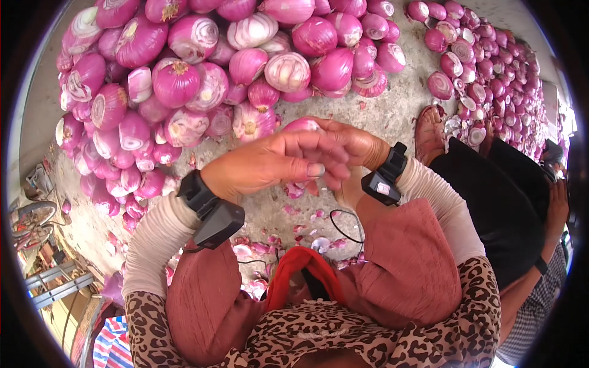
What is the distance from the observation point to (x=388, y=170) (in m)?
0.275

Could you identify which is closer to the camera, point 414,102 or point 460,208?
point 460,208

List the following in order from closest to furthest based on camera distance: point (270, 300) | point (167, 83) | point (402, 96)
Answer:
point (167, 83) → point (270, 300) → point (402, 96)

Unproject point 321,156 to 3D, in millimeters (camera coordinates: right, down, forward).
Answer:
(30, -27, 219)

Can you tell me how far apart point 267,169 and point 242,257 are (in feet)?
1.800

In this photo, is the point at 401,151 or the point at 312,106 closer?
the point at 401,151

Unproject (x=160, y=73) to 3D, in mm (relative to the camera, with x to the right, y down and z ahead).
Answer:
(-192, -149, 184)

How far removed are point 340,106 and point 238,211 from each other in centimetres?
37.3

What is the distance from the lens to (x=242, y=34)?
22.5cm

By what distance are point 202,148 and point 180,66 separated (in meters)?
0.290

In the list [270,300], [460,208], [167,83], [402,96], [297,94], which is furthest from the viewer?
[402,96]

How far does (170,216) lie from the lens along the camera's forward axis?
0.622 feet

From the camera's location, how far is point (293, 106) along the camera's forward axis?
17.11 inches

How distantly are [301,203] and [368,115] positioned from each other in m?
0.310

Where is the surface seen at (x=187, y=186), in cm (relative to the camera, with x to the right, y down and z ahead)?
(-12.2, 0.8, 18.8)

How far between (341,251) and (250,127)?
1.746ft

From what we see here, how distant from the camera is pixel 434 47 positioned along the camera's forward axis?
0.335 meters

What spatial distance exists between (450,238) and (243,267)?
679mm

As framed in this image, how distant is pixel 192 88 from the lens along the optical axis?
219 mm

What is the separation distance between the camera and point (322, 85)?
1.013 ft

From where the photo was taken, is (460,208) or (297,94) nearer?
(460,208)

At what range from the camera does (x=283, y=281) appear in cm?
32.0

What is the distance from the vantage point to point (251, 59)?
248mm
